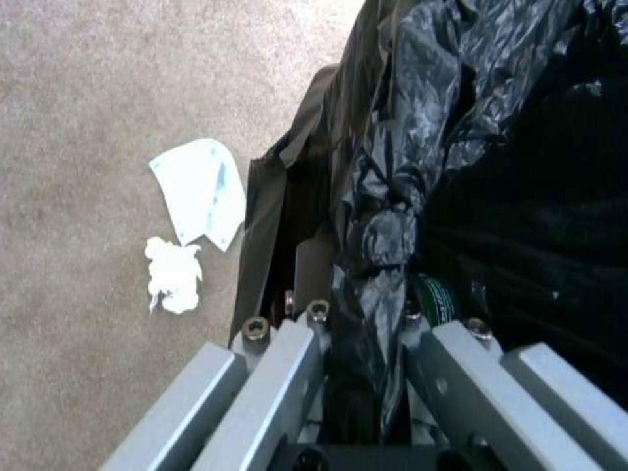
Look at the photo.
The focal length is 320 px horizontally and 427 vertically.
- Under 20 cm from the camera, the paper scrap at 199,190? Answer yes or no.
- no
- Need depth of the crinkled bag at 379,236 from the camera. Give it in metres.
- 0.097 m
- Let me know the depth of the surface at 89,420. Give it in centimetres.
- 32.3 cm
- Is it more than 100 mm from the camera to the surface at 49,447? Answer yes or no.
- yes
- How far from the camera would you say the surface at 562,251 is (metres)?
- 0.176 m
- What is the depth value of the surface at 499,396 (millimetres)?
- 73 mm
